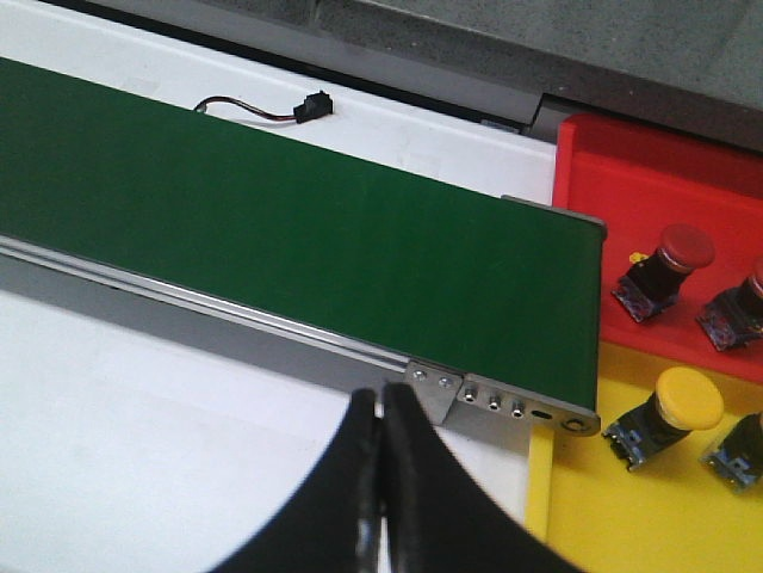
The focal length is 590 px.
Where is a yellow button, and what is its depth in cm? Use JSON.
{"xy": [689, 399], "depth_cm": 33.6}
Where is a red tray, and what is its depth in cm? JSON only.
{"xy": [639, 178], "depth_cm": 56.1}
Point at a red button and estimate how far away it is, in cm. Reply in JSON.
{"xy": [684, 244], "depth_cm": 40.8}
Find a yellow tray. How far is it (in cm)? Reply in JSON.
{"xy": [665, 516], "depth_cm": 37.1}
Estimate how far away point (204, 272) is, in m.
0.36
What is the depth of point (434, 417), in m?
0.38
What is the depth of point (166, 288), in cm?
35.2
